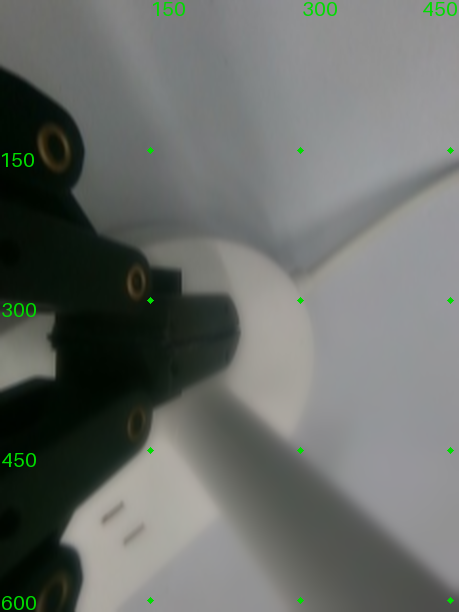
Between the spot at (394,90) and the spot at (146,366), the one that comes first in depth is the spot at (146,366).
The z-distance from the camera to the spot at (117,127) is 123mm.
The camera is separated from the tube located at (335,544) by 71mm.
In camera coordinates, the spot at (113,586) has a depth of 135mm.
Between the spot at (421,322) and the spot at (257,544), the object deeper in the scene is the spot at (421,322).
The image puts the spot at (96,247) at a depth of 61mm.
